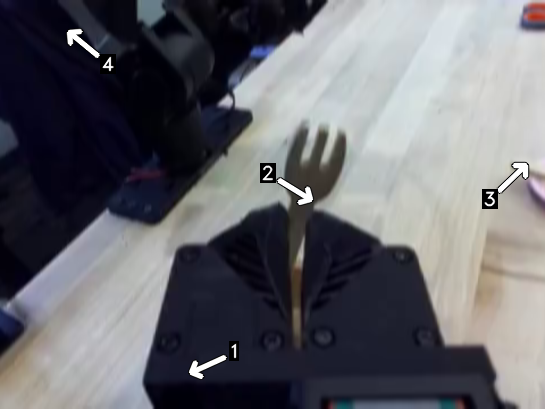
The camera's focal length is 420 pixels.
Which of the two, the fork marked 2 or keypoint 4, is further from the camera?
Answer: keypoint 4
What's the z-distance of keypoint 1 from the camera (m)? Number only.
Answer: 0.107
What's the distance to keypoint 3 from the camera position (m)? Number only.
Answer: 0.359
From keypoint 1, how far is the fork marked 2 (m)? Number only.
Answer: 0.103
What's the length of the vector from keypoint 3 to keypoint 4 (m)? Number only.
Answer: 1.127
